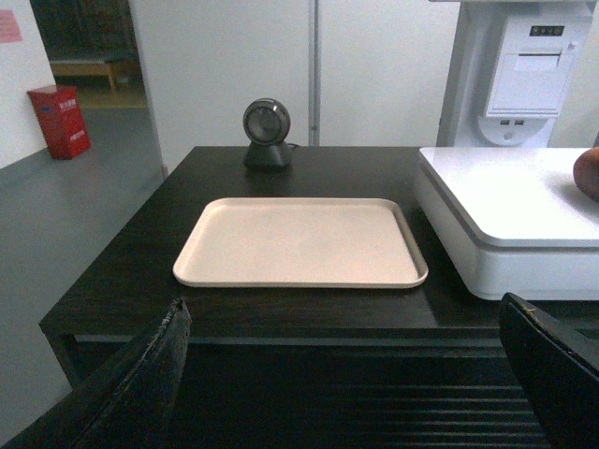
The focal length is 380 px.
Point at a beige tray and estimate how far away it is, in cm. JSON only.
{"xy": [246, 242], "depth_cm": 51.0}
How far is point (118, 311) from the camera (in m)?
0.397
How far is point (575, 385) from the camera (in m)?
0.074
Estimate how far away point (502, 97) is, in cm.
59.1
